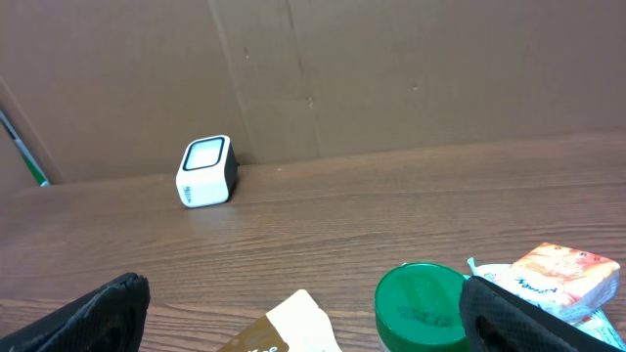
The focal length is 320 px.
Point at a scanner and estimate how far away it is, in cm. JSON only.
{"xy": [206, 171], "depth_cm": 54.6}
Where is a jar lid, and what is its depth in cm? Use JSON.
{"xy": [421, 303], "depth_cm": 19.7}
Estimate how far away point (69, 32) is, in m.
0.663
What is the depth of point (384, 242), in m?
0.380
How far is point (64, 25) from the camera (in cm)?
65.9
